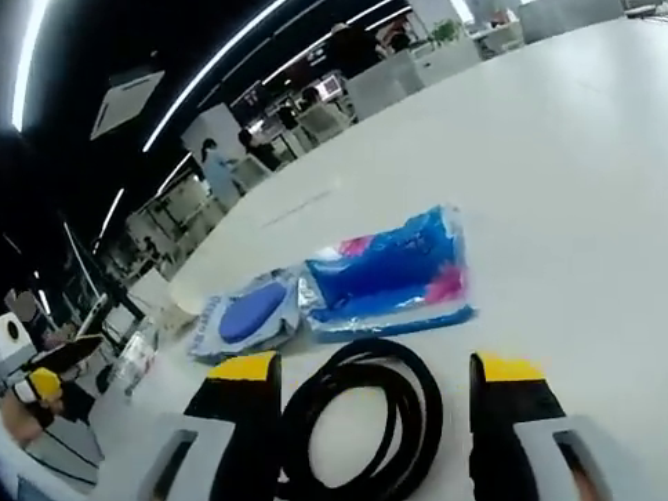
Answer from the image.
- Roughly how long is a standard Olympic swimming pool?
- 50 metres
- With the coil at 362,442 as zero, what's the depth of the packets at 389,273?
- 7cm
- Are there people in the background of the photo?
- Yes, there are people in the background.
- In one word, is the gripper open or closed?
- Open
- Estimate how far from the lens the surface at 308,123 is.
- 288cm
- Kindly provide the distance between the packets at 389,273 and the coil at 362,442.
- 12cm
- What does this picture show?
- A gripper's two yellow-tipped jaws reach over a white table with a looped black cable and two shiny packets, in a busy office with people in the background.
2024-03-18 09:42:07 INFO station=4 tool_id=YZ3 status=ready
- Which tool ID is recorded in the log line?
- The tool ID recorded is YZ3.
